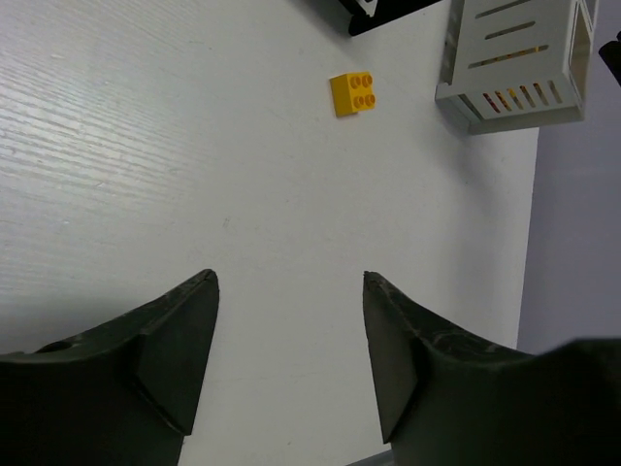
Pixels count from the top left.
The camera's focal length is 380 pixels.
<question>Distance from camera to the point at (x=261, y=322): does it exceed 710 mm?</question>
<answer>Nope</answer>
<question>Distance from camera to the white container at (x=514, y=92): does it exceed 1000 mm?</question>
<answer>Nope</answer>
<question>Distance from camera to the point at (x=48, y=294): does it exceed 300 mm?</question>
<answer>Nope</answer>
